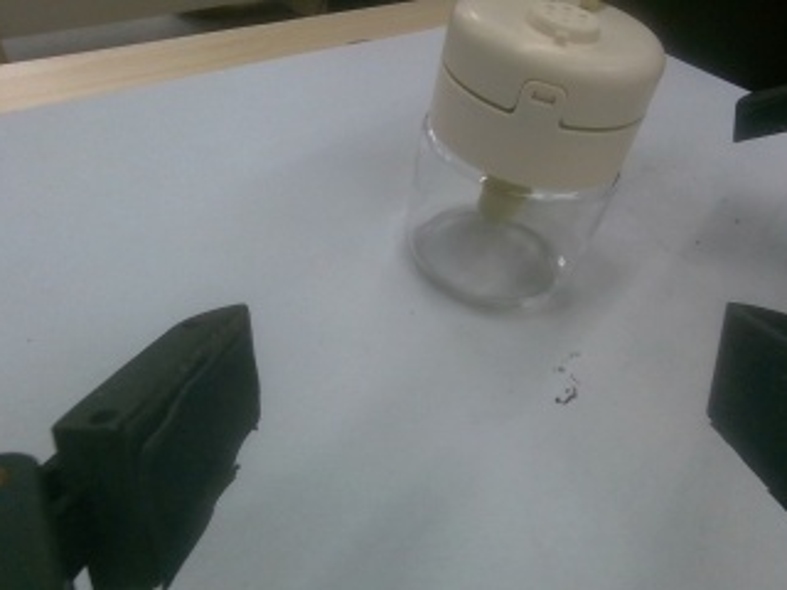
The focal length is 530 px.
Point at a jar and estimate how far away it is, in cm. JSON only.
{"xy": [529, 148], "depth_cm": 17.8}
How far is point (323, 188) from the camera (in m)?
0.281
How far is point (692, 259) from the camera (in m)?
0.294
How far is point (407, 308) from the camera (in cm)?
23.2
